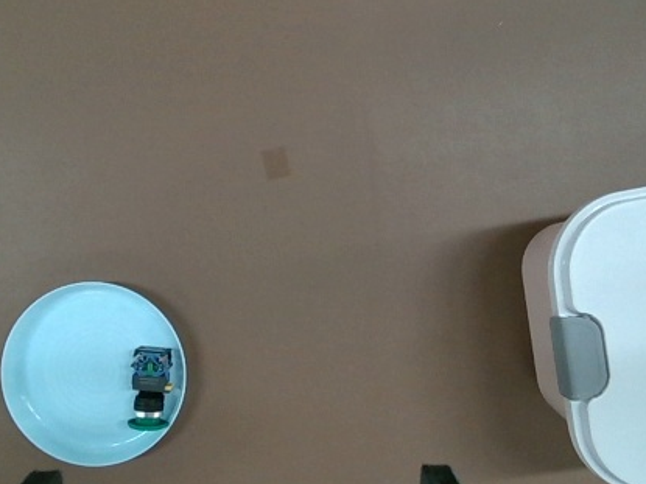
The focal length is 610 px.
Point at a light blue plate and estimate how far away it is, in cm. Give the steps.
Position in the image: (72, 343)
Edges: (93, 282), (93, 466)
Size in pixels = 466 − 282 = 184 px
Physical size ≈ 18.3 cm
Depth = focal length × physical size ÷ size in pixels = 610 × 18.3 ÷ 184 = 60.7 cm
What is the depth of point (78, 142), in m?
0.605
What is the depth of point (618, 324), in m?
0.450
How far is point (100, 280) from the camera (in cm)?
60.9
